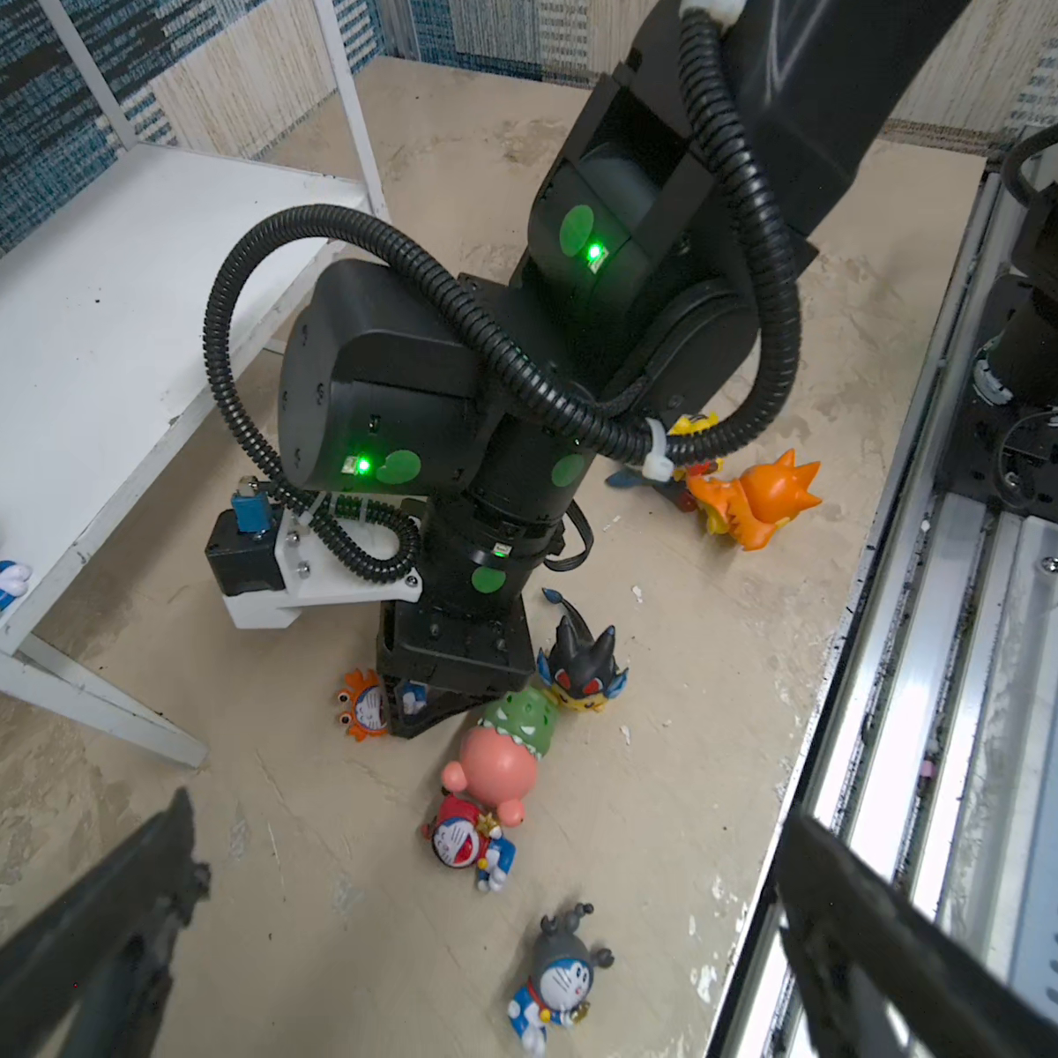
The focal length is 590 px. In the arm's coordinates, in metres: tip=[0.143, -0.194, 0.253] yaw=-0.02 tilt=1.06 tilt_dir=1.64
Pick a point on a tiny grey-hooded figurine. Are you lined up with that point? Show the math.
Tiny grey-hooded figurine: at (560, 984)
Going straight down, the gripper lands at: (557, 907)
Gap right in the image: about 0.001 m
Gap up in the image: about -0.027 m
Image right, in the arm's axes = (cos(yaw), sin(yaw)) = (cos(-0.02), sin(-0.02)) = (1.000, -0.020)
Image up, in the arm's axes = (-sin(yaw), cos(yaw)) = (0.020, 1.000)
Move = gap right * image right + gap up * image up = 0.001 * (1.000, -0.020) + (-0.027) * (0.020, 1.000) = (0.000, -0.027) m
Target = tip + move = (0.143, -0.194) + (0.000, -0.027) = (0.143, -0.221) m
Length of the move = sqrt(0.000^2 + (-0.027)^2) = 0.027 m
Lined up (within 0.02 m)? 0.027 >= 0.02, so no
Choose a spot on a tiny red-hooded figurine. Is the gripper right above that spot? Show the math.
Tiny red-hooded figurine: at (463, 838)
Going straight down, the gripper lands at: (557, 907)
Gap right in the image: about -0.044 m
Gap up in the image: about 0.027 m
Image right, in the arm's axes = (cos(yaw), sin(yaw)) = (cos(-0.02), sin(-0.02)) = (1.000, -0.020)
Image up, in the arm's axes = (-sin(yaw), cos(yaw)) = (0.020, 1.000)
Move = gap right * image right + gap up * image up = -0.044 * (1.000, -0.020) + 0.027 * (0.020, 1.000) = (-0.043, 0.028) m
Target = tip + move = (0.143, -0.194) + (-0.043, 0.028) = (0.100, -0.166) m
Length of the move = sqrt((-0.043)^2 + 0.028^2) = 0.051 m
Lined up (within 0.02 m)? 0.051 >= 0.02, so no
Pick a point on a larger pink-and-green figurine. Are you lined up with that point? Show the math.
Larger pink-and-green figurine: at (501, 746)
Going straight down, the gripper lands at: (557, 907)
Gap right in the image: about -0.022 m
Gap up in the image: about 0.065 m
Image right, in the arm's axes = (cos(yaw), sin(yaw)) = (cos(-0.02), sin(-0.02)) = (1.000, -0.020)
Image up, in the arm's axes = (-sin(yaw), cos(yaw)) = (0.020, 1.000)
Move = gap right * image right + gap up * image up = -0.022 * (1.000, -0.020) + 0.065 * (0.020, 1.000) = (-0.021, 0.065) m
Target = tip + move = (0.143, -0.194) + (-0.021, 0.065) = (0.122, -0.129) m
Length of the move = sqrt((-0.021)^2 + 0.065^2) = 0.068 m
Lined up (within 0.02 m)? 0.068 >= 0.02, so no
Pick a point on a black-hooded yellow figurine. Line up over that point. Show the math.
Black-hooded yellow figurine: at (577, 664)
Going straight down, the gripper lands at: (557, 907)
Gap right in the image: about 0.019 m
Gap up in the image: about 0.095 m
Image right, in the arm's axes = (cos(yaw), sin(yaw)) = (cos(-0.02), sin(-0.02)) = (1.000, -0.020)
Image up, in the arm's axes = (-sin(yaw), cos(yaw)) = (0.020, 1.000)
Move = gap right * image right + gap up * image up = 0.019 * (1.000, -0.020) + 0.095 * (0.020, 1.000) = (0.021, 0.095) m
Target = tip + move = (0.143, -0.194) + (0.021, 0.095) = (0.164, -0.099) m
Length of the move = sqrt(0.021^2 + 0.095^2) = 0.097 m
Lined up before moving (within 0.02 m)? 0.097 >= 0.02, so no
